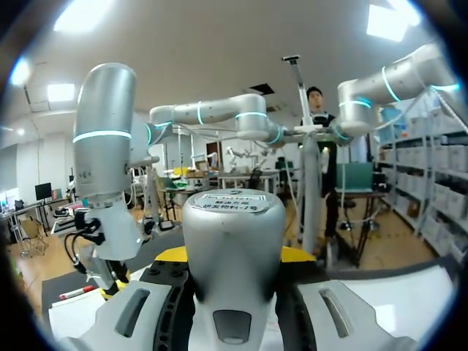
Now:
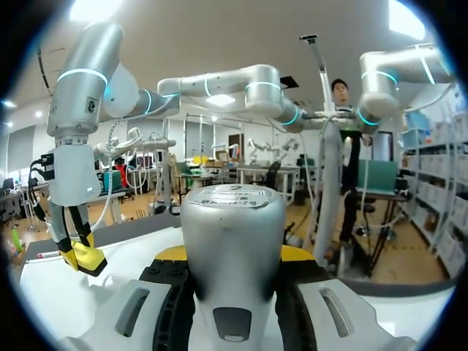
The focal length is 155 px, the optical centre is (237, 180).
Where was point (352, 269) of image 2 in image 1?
[340, 261]
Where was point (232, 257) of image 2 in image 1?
moved
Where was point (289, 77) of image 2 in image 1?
[265, 85]
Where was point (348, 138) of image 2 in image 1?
[325, 148]
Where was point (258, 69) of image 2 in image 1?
[247, 99]
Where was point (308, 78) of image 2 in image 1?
[283, 84]
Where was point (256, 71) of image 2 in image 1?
[245, 101]
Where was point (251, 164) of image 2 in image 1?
[232, 172]
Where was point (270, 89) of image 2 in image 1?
[258, 118]
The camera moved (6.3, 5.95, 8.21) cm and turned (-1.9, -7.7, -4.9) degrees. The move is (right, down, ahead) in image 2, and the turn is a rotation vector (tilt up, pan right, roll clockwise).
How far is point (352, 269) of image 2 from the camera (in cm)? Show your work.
Same point in image 1: (340, 261)
Lens distortion: too large to triangulate
Estimated depth ≈ 63.3 cm
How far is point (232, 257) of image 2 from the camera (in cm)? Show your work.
Same point in image 1: it moved, so can't triangulate
Estimated depth ≈ 5.9 cm
